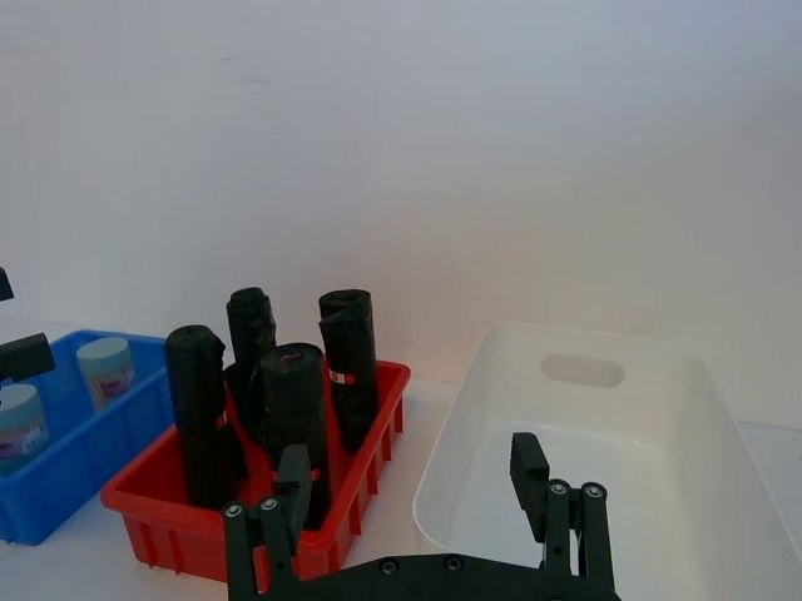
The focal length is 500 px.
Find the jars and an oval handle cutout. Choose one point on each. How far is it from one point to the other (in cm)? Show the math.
Jars: pixel (104, 366), depth ≈ 51.1 cm
Oval handle cutout: pixel (583, 371), depth ≈ 48.9 cm
Difference in the image plane ≈ 49.0 cm
Depth difference = 51.1 - 48.9 = 2.2 cm
Straight-line distance = sqrt(difference in the image plane^2 + depth difference^2) = sqrt(49.0^2 + 2.2^2) = 49.0 cm
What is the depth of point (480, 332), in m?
0.58
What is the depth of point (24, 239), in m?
0.73
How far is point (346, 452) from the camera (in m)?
0.48
